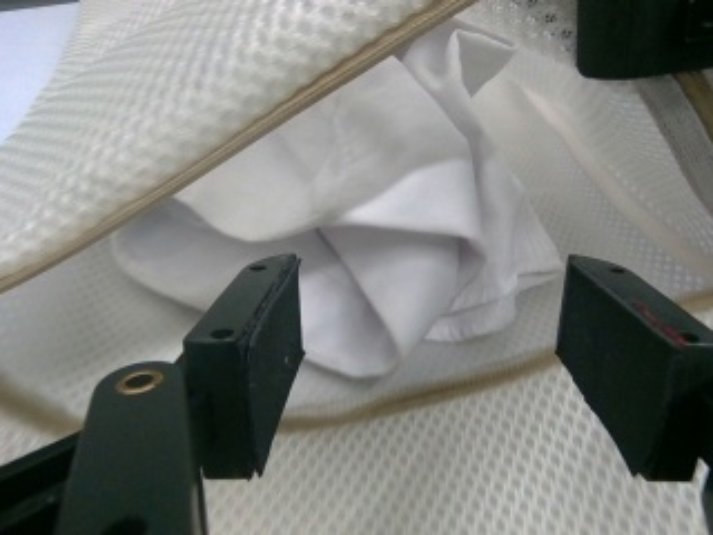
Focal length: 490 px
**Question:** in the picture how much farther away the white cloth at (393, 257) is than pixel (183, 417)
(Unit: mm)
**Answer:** 122

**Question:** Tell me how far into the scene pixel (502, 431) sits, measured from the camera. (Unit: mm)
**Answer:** 166

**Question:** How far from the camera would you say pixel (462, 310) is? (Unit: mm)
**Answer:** 191

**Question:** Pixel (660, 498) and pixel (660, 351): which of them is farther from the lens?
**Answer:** pixel (660, 498)

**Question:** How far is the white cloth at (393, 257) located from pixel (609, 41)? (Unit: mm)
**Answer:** 106

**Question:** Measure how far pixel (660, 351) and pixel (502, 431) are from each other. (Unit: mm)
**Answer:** 106

